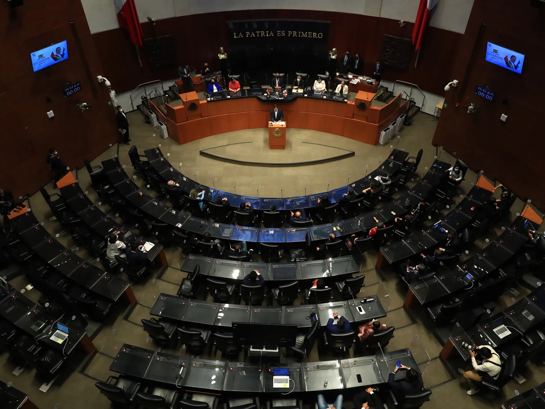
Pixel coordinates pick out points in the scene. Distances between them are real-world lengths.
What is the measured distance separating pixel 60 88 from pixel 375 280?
496 inches

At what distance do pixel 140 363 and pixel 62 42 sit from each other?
36.9 feet

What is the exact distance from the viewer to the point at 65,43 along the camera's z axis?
12.8 m

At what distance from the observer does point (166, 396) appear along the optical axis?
7.31 m

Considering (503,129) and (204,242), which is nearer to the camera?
(204,242)

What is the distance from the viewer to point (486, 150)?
1339 centimetres

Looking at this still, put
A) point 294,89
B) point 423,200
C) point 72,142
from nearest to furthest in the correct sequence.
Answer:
point 423,200 → point 72,142 → point 294,89

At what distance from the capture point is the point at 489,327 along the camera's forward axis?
8083 mm

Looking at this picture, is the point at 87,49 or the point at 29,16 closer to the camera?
the point at 29,16

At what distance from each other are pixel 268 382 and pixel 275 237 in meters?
4.21

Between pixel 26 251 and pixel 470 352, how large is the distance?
37.6ft

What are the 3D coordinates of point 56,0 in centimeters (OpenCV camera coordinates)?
(-717, -678, 1221)

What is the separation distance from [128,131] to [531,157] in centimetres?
1558

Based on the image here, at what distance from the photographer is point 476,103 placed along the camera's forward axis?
1330cm

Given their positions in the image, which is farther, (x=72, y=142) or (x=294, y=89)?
(x=294, y=89)

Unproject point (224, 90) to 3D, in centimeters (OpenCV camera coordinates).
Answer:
(-221, -530, 1698)

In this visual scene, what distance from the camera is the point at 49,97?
1287cm

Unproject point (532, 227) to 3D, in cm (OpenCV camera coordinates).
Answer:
(718, 65, 997)

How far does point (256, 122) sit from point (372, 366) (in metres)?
12.3

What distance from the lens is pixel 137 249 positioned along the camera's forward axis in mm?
10335

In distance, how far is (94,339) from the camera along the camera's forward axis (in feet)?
29.6

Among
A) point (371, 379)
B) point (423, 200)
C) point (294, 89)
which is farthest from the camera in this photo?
point (294, 89)

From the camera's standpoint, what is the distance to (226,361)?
25.1 feet
